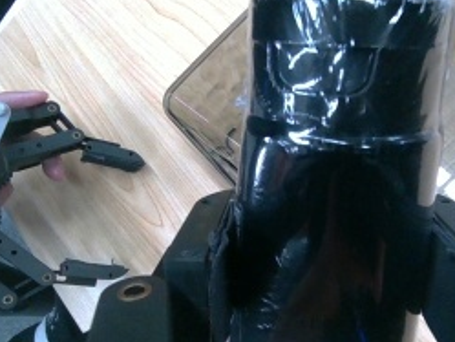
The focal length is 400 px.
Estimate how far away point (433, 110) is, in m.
0.073
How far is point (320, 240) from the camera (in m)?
0.073
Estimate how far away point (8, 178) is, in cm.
24.1
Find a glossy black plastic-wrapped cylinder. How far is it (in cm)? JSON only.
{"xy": [329, 220], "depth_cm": 7.2}
